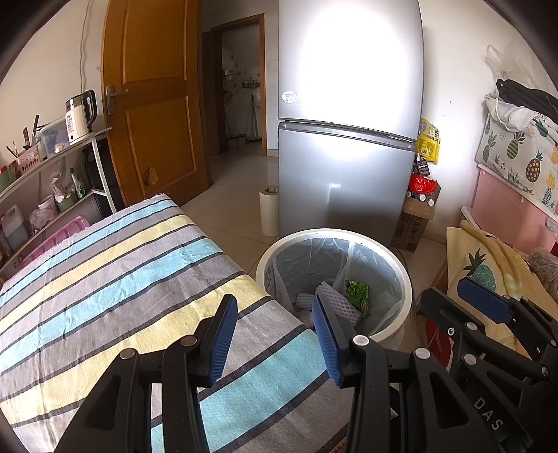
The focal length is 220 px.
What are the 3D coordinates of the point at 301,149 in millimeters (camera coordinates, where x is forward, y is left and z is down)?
(693, -85, -328)

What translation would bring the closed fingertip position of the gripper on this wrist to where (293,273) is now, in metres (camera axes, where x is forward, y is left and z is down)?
(0.293, -0.034, 0.024)

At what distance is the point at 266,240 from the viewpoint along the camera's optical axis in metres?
1.158

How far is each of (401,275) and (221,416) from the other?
0.315 meters

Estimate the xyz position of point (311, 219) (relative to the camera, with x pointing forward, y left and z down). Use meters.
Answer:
(0.843, -0.140, -0.097)

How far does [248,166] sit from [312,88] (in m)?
1.775

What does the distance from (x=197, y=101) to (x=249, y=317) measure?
166.4cm

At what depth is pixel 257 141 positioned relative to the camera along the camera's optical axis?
3.340 metres

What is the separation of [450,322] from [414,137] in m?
0.647

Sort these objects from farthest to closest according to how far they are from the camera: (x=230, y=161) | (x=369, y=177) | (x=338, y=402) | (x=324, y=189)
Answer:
(x=230, y=161)
(x=324, y=189)
(x=369, y=177)
(x=338, y=402)

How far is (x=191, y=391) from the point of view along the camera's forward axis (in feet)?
0.169

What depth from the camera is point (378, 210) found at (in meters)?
0.696

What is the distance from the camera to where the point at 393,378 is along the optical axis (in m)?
0.061

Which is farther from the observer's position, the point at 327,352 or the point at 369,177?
the point at 369,177

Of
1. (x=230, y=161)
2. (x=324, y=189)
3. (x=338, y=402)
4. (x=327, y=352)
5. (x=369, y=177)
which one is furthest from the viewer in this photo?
(x=230, y=161)

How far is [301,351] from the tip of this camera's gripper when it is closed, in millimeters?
83

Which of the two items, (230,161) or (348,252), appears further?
(230,161)

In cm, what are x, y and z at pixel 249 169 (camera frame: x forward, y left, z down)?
(214.9, 28.1, -78.6)

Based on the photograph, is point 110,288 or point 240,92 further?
point 240,92

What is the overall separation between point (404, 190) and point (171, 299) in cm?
71.6

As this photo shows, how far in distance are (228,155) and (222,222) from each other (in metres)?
1.731

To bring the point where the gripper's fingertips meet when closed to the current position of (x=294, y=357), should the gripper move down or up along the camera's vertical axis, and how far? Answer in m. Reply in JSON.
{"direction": "down", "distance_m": 0.067}

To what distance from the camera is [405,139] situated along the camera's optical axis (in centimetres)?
52.9

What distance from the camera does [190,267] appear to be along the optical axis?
0.874 feet

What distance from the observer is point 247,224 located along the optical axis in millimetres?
1291

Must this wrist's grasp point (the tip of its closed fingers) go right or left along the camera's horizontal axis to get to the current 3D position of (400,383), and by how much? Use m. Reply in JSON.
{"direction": "right", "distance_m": 0.049}

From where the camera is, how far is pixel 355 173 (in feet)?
2.152
